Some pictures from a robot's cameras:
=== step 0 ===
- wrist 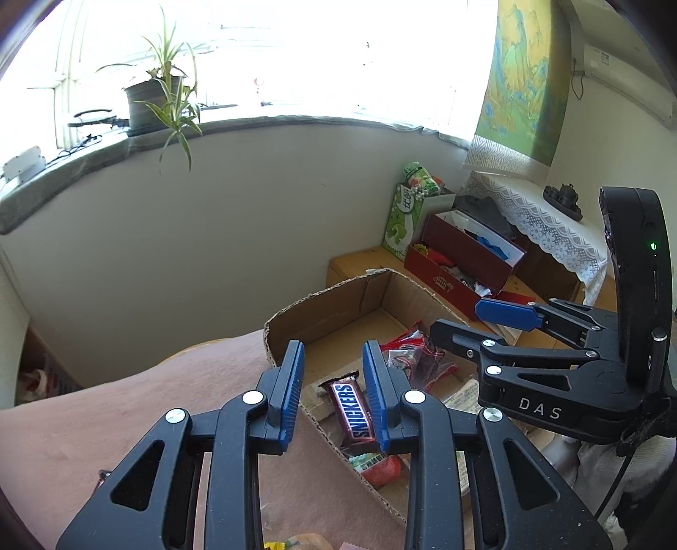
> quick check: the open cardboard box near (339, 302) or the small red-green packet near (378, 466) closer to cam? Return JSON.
{"answer": "small red-green packet"}
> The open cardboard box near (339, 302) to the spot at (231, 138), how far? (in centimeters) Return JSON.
{"answer_cm": 42.5}
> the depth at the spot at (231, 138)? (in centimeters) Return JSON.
{"answer_cm": 45.1}
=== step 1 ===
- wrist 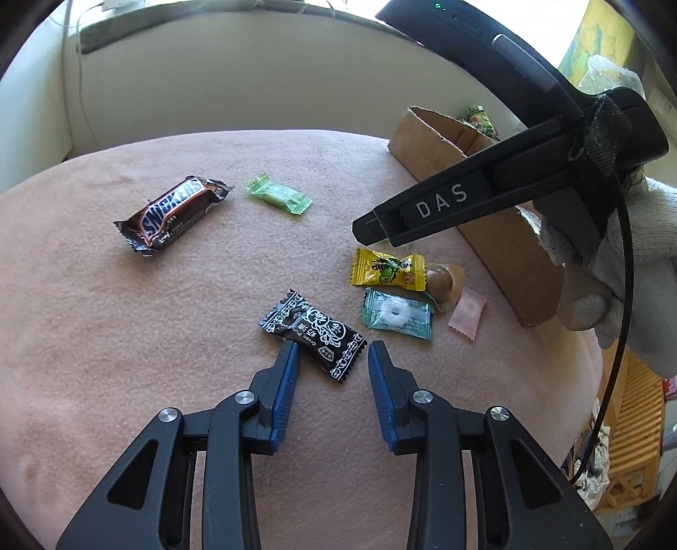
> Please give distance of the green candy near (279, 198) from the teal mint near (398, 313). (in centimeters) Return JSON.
{"answer_cm": 11.3}
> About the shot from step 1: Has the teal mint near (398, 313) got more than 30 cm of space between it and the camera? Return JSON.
{"answer": false}
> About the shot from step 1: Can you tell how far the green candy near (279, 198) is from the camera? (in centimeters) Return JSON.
{"answer_cm": 17.8}
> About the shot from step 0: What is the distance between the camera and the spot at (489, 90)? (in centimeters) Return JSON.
{"answer_cm": 66.0}
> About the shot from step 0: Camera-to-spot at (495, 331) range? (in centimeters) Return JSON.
{"answer_cm": 64.6}
